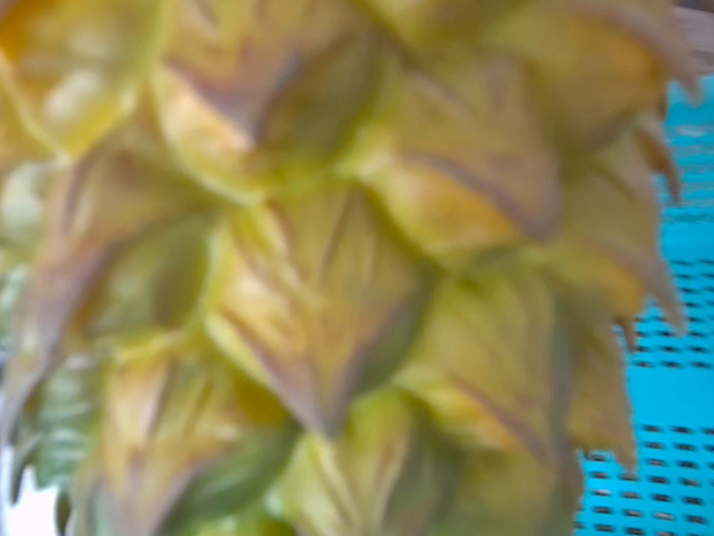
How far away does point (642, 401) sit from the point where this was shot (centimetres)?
29.5 cm
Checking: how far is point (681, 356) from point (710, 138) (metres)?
0.121 m
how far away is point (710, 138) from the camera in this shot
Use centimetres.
26.6 cm
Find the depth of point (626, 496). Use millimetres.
279 mm
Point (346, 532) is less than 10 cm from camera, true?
yes
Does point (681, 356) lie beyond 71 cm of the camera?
no
